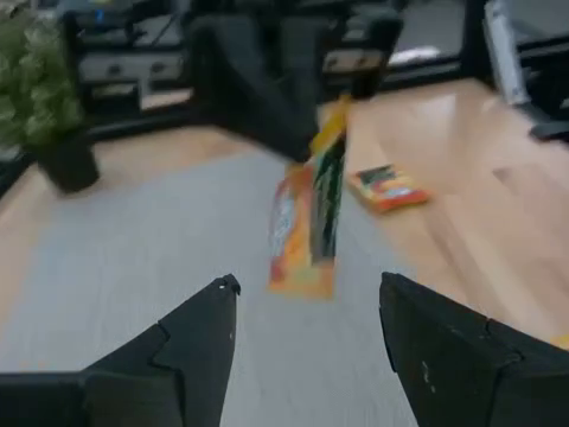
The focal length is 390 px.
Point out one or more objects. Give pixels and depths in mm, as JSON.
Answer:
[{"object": "held sachet", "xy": [309, 208], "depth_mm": 160}]

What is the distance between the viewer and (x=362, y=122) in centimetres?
54.1

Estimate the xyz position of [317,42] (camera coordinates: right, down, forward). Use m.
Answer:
(0.016, -0.086, 0.194)

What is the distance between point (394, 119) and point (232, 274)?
331 millimetres

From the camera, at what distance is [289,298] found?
0.315m

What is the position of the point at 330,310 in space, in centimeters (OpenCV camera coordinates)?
(3.5, 7.5, 30.0)

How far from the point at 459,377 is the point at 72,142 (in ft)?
1.667

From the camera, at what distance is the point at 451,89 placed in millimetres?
584

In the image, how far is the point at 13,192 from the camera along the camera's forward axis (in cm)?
53.4

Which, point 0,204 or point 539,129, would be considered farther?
point 0,204

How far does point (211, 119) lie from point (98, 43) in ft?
0.209

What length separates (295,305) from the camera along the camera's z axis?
309mm

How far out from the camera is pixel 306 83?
0.581 feet

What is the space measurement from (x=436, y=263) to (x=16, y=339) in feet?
1.196

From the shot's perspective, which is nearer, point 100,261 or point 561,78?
point 100,261

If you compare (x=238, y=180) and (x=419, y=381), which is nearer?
(x=419, y=381)

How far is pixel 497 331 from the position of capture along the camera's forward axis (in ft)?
0.233

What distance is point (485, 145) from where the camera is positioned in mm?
451
